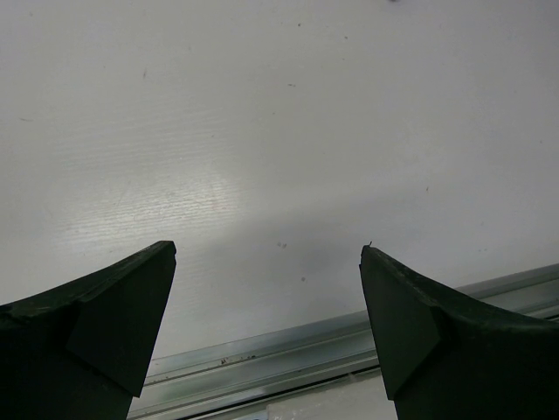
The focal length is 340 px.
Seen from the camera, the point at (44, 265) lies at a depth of 31.4 cm.
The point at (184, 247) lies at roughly 32.9 cm from the camera.
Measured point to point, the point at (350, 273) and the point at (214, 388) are 17.6 cm apart.
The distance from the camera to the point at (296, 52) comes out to 34.5 cm.
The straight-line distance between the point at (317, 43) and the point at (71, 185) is 27.8 cm.
